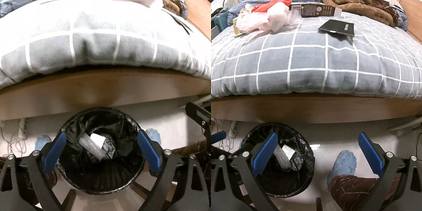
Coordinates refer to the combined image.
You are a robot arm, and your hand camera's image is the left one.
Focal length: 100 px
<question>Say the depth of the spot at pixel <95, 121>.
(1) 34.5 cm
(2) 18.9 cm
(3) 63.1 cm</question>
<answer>(1)</answer>
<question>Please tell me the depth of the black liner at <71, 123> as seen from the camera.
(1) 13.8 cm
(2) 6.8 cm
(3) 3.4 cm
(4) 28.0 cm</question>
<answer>(4)</answer>
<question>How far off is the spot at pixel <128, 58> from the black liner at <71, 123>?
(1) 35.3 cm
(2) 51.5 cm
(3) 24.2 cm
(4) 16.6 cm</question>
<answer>(3)</answer>
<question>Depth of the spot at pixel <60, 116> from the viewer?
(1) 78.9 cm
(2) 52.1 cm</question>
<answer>(2)</answer>
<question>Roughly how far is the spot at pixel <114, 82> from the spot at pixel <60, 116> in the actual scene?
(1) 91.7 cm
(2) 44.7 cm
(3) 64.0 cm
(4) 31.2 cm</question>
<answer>(2)</answer>
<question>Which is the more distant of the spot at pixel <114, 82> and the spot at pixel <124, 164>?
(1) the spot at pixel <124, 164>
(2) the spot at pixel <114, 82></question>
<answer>(1)</answer>
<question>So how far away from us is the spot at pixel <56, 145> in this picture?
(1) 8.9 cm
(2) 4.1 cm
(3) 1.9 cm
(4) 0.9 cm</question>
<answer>(1)</answer>
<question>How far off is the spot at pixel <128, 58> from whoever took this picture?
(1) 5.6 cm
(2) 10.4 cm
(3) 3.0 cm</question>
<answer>(2)</answer>
